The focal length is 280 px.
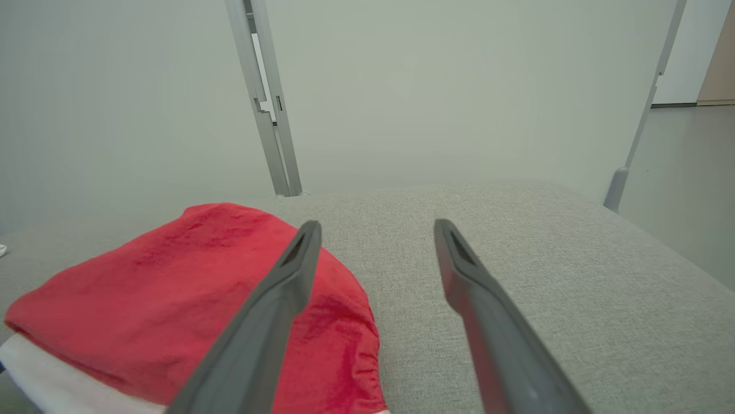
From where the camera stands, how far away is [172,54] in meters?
0.629

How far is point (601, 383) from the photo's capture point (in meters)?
0.187

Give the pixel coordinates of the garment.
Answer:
(171,287)

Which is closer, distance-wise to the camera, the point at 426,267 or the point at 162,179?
the point at 426,267

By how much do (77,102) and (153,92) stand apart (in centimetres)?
19.9

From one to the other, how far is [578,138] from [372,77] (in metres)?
0.579

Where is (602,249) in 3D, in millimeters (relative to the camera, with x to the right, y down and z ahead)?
(259, 48, 308)

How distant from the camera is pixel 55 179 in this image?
0.747m

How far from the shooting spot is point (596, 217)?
37.2 cm

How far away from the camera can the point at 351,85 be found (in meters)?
0.678

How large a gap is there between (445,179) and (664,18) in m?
0.634

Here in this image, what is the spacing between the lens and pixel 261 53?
0.643 m

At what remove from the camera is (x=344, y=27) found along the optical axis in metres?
0.622

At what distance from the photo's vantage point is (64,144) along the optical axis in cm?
70.4

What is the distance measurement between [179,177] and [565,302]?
0.873 meters

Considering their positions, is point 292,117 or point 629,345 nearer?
point 629,345

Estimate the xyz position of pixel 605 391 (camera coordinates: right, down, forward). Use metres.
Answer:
(0.159, 0.124, 0.182)

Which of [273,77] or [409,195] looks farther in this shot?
[273,77]
